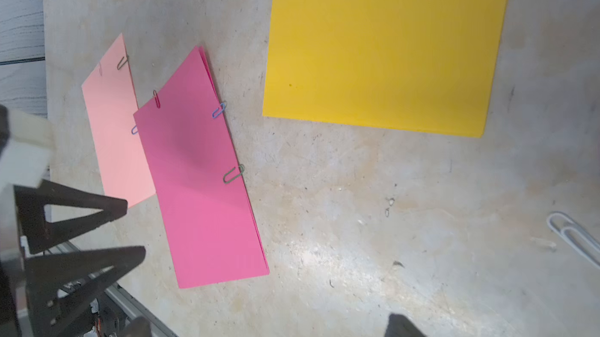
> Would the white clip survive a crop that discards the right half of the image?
no
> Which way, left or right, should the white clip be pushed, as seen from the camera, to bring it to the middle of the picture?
left
